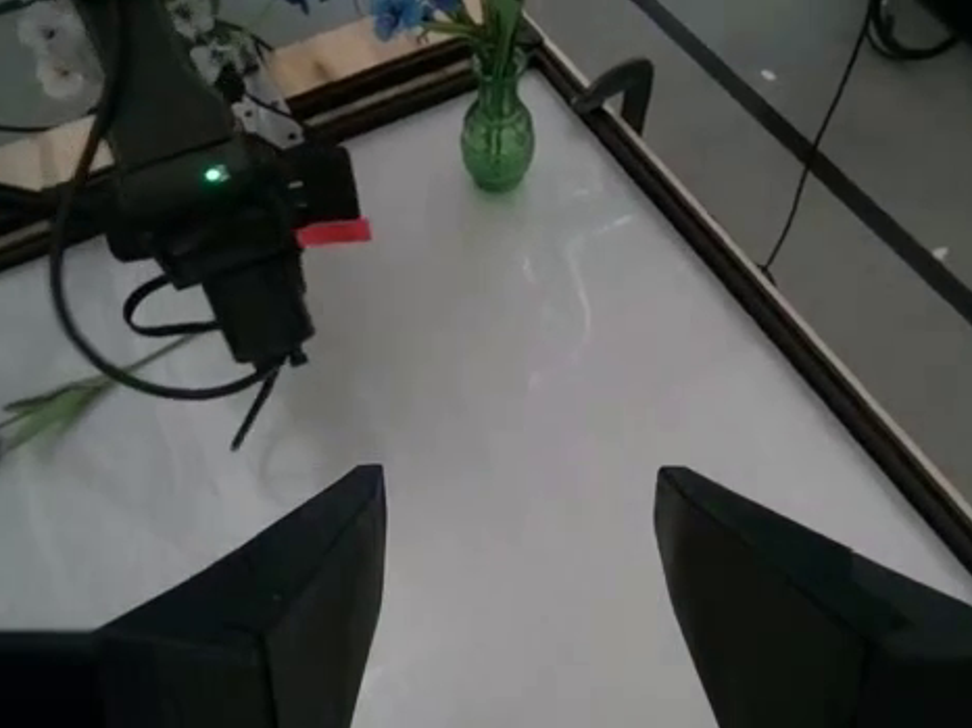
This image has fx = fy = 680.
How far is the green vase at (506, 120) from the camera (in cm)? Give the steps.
Actual size ≈ 6.1 cm
Edges: (466, 120), (530, 120)
Size in pixels = 530 - 466 = 64 px
Depth = focal length * actual size / size in pixels = 680 * 6.1 / 64 = 64.8 cm
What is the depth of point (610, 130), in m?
0.711
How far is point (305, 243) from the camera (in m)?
0.517
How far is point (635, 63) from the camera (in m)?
0.712
